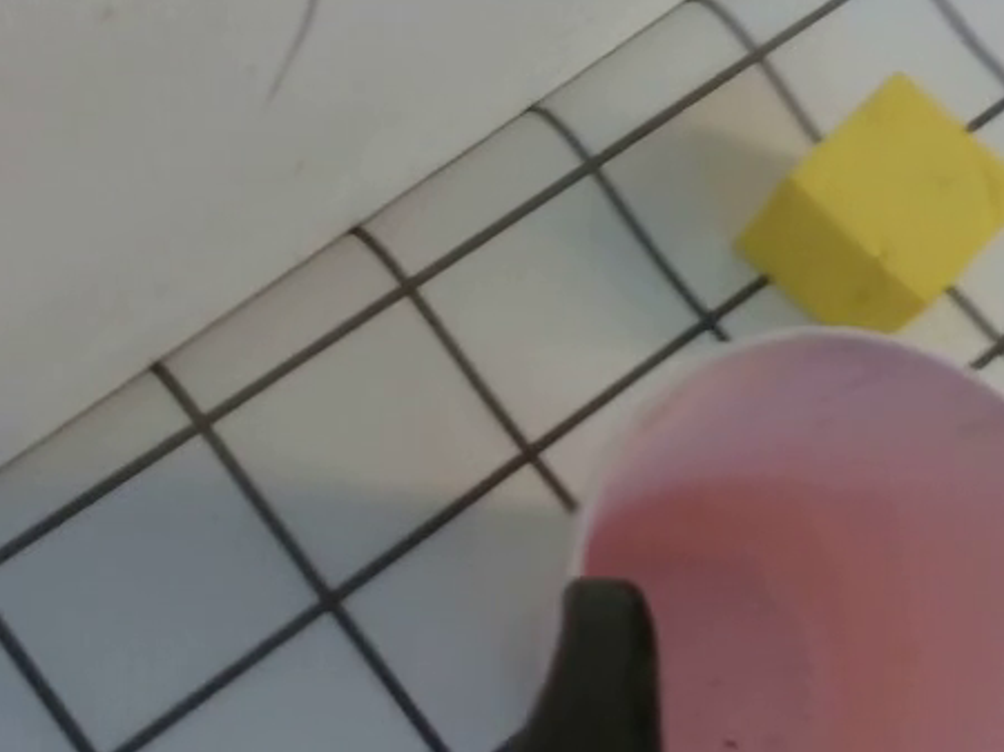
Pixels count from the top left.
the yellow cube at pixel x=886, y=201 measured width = 46 millimetres
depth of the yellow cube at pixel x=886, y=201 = 254 millimetres
